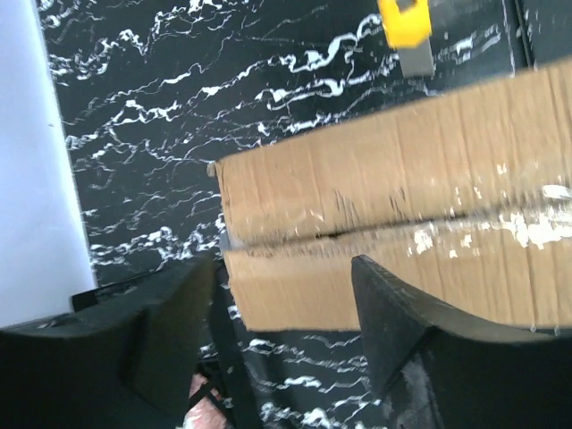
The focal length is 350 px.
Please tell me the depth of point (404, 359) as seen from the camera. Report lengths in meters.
Roughly 0.086 m.
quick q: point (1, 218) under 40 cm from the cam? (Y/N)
N.
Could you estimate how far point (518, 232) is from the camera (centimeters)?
Depth: 19.9 cm.
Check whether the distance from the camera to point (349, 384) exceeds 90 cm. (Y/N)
N.
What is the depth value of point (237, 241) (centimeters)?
Maybe 28.3 cm.
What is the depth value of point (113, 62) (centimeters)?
Approximately 57.1 cm.
